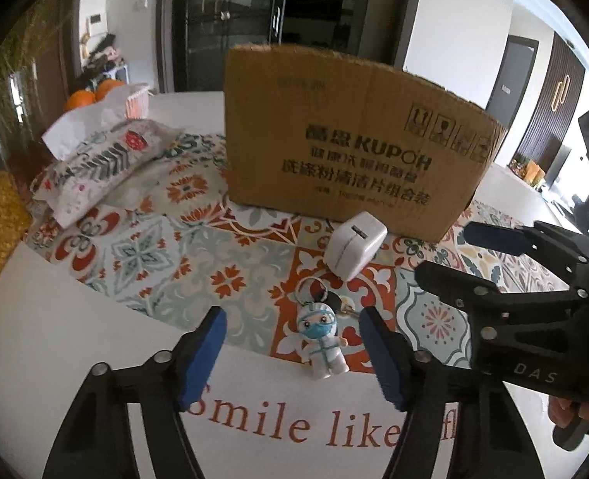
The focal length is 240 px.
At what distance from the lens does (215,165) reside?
11.29 inches

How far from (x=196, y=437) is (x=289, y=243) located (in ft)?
0.571

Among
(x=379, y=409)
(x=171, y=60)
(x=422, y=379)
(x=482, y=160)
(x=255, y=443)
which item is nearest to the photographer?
(x=422, y=379)

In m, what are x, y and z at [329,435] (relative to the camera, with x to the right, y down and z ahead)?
(0.023, 0.124, 0.112)

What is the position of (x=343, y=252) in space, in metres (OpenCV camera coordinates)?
(0.035, 0.010, 0.170)

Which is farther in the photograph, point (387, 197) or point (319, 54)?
point (387, 197)

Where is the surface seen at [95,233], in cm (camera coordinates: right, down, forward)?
(-22.0, -0.9, 19.5)

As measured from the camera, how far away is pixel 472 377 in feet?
0.182

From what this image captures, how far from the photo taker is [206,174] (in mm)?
273

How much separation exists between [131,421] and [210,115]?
0.497 meters

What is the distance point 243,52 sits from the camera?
126mm

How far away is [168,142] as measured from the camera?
0.295m

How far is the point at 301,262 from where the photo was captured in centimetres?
20.2

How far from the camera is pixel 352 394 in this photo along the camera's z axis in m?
0.133

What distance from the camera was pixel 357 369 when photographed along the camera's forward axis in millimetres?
145

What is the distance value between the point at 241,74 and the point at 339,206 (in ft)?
0.467

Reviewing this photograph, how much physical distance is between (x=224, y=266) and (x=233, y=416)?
117 millimetres

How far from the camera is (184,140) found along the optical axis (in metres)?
0.335

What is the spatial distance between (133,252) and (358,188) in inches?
8.44

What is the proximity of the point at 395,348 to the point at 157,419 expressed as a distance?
0.266 ft

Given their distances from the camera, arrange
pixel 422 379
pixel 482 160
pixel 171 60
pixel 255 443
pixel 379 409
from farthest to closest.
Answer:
pixel 171 60 → pixel 482 160 → pixel 379 409 → pixel 255 443 → pixel 422 379

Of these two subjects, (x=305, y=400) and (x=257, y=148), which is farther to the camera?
(x=257, y=148)

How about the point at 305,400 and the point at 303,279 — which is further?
the point at 303,279
